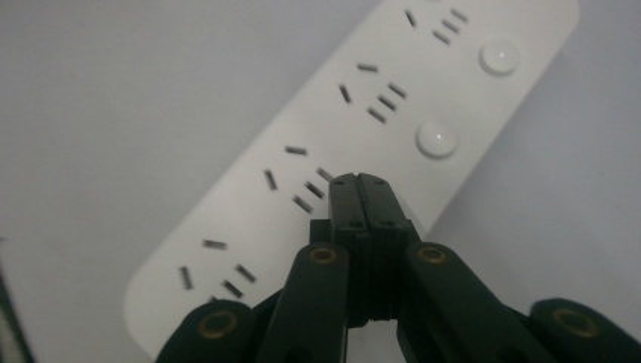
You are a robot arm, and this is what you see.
**Question:** I'd like to know which is nearer the camera: the spot at pixel <291, 297> or the power strip at pixel <340, 114>.
**Answer:** the spot at pixel <291, 297>

**Question:** Check: the spot at pixel <100, 345> nearer than 50 millimeters to camera?
**Answer:** no

**Question:** Camera-to-spot at pixel <61, 341> range? A rough figure will do.
**Answer:** roughly 131 millimeters

